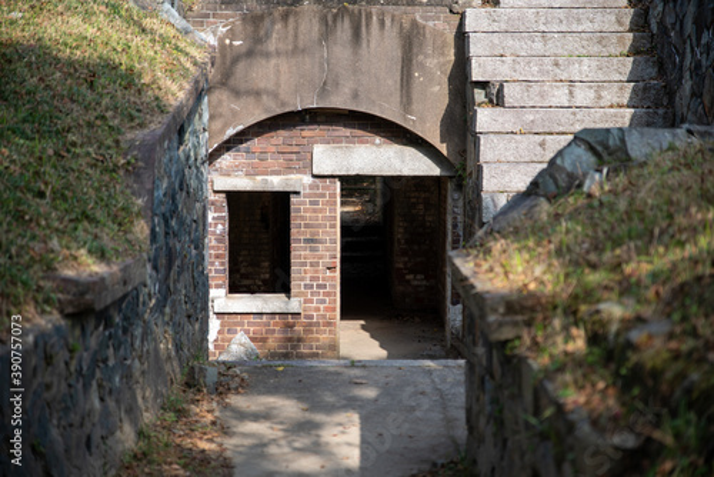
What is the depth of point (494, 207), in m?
7.324
